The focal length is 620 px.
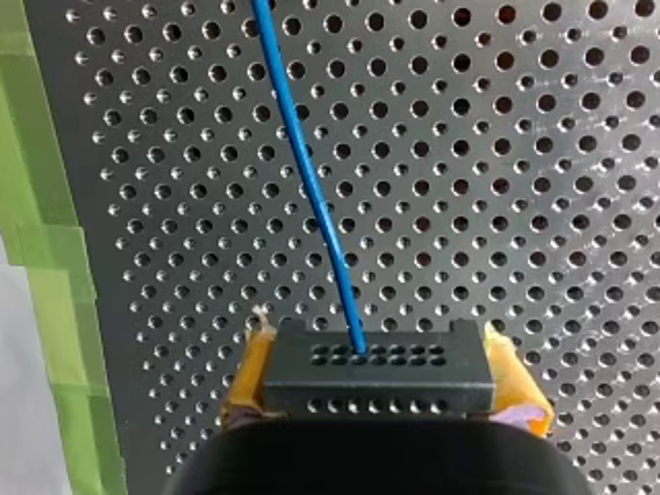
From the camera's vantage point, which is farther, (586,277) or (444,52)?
(586,277)

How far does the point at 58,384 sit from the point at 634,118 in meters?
0.370

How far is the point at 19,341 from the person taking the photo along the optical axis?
0.402m

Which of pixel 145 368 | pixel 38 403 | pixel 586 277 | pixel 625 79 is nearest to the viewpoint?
pixel 625 79

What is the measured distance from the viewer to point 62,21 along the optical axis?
1.055 ft

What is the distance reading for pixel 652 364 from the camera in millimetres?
331

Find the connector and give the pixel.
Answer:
(380, 374)

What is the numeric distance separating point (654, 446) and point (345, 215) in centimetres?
22.6

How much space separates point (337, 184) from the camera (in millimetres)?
326

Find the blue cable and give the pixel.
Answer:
(310, 180)

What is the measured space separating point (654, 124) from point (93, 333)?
1.092 ft

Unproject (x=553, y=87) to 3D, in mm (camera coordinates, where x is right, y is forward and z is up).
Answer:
(106, 290, 75)

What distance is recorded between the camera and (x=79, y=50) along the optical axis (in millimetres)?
325

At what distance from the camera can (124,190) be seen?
1.152ft

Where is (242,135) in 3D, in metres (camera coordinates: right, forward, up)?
(-0.045, 0.328, 0.058)

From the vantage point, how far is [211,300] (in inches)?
14.37

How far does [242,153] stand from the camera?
1.079 feet

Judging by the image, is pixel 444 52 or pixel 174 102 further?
pixel 174 102

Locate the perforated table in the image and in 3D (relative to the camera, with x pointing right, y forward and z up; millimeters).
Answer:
(599, 207), at (136, 307, 20)

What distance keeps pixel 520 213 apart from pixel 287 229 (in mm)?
124
